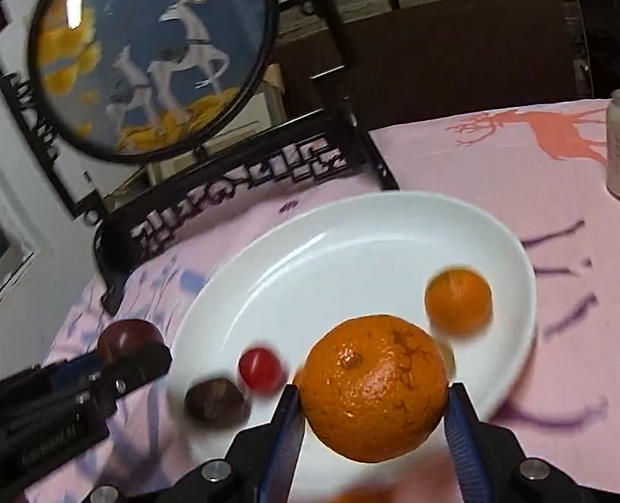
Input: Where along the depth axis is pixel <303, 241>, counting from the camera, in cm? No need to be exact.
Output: The depth is 36cm.
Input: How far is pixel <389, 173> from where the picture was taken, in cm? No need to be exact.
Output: Approximately 40cm.
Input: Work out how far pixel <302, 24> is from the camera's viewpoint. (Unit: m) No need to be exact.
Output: It's 1.07m away.
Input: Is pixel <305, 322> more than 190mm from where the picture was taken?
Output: Yes.
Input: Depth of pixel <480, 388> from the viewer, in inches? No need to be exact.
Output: The depth is 7in.
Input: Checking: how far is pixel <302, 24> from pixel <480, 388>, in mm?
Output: It's about 1179mm.
